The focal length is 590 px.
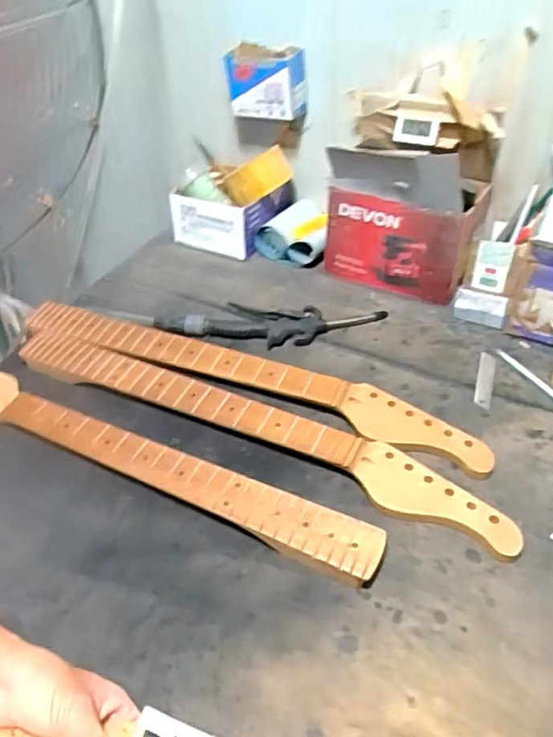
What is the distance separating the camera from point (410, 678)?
50.4 cm

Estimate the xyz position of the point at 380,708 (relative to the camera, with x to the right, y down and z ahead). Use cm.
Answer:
(8.4, 27.9, 48.9)

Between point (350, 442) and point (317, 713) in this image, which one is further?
point (350, 442)

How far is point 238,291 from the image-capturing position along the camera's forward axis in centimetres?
88.5

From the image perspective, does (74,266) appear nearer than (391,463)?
No

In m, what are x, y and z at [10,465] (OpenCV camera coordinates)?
(-0.308, 0.112, 0.659)

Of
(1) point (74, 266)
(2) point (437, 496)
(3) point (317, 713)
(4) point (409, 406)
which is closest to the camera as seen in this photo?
(3) point (317, 713)

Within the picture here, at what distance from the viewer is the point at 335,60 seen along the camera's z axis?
0.961 metres

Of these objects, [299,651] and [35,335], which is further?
[35,335]

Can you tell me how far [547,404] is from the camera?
28.12 inches

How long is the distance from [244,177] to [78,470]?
1.634 feet

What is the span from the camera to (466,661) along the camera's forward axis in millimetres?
514

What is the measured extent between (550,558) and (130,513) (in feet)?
1.379

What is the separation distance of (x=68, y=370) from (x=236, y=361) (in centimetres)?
22.3

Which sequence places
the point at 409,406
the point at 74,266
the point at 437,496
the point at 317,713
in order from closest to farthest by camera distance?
the point at 317,713
the point at 437,496
the point at 409,406
the point at 74,266

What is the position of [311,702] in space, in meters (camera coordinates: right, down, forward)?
(0.028, 0.278, 0.492)

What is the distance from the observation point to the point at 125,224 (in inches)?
54.20

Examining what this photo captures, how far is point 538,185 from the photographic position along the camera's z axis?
795 mm

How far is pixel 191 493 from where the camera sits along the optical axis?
2.042ft

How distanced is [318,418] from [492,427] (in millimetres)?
198

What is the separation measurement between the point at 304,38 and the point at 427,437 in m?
0.657

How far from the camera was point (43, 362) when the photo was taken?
76.3 centimetres

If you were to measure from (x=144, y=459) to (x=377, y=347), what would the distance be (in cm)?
34.6
